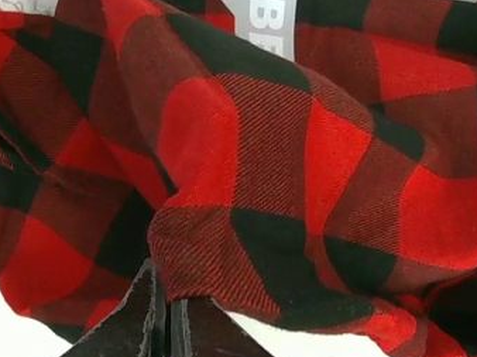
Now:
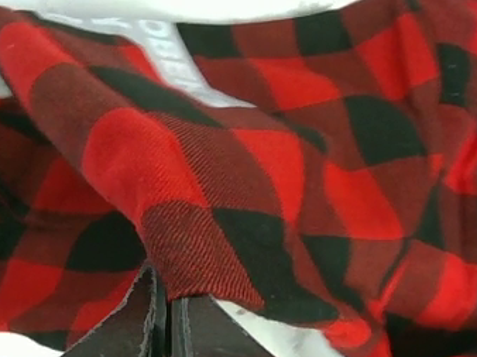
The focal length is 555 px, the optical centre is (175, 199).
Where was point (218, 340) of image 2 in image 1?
on the gripper
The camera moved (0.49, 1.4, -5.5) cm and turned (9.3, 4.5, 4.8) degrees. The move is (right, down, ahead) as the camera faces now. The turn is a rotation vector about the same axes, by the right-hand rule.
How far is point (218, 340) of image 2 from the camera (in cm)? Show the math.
Same point in image 1: it moves with the camera, so can't triangulate
Depth by eye ≈ 8.9 cm
